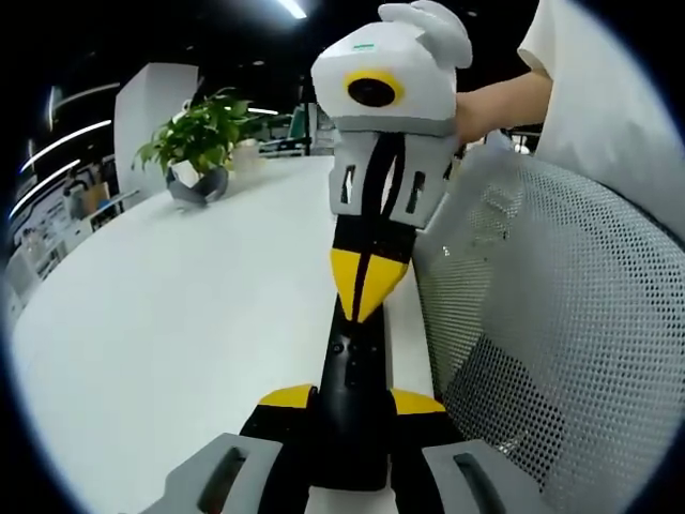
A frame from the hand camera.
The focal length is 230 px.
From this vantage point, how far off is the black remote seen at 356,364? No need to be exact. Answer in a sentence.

It's about 118 millimeters away.

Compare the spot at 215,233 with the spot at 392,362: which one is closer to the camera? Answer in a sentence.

I'd say the spot at 392,362.

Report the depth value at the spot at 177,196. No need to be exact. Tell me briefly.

Looks like 369 millimeters.

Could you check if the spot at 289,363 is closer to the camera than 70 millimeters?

No.

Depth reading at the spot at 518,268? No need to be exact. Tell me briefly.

Approximately 154 millimeters.

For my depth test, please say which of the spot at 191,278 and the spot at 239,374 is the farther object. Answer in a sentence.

The spot at 191,278 is the more distant one.

